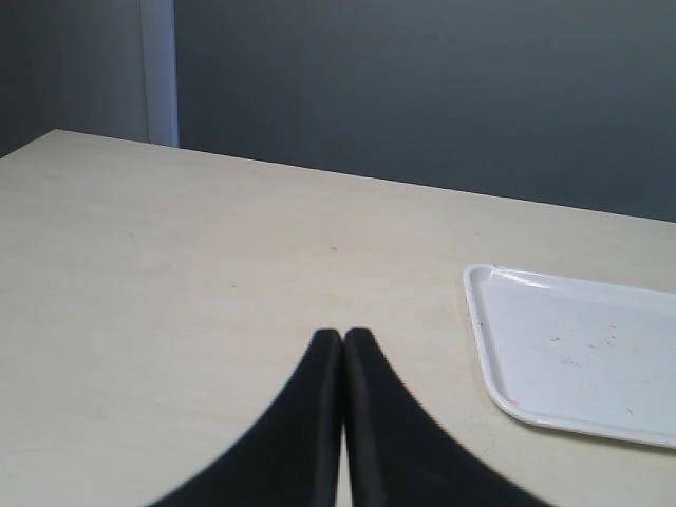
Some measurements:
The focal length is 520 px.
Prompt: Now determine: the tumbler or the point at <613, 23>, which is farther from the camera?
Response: Can't see any tumbler

Prompt: So how far away from us is the tray in this picture in cm?
Response: Approximately 44.2 cm

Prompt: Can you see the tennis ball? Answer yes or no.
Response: No

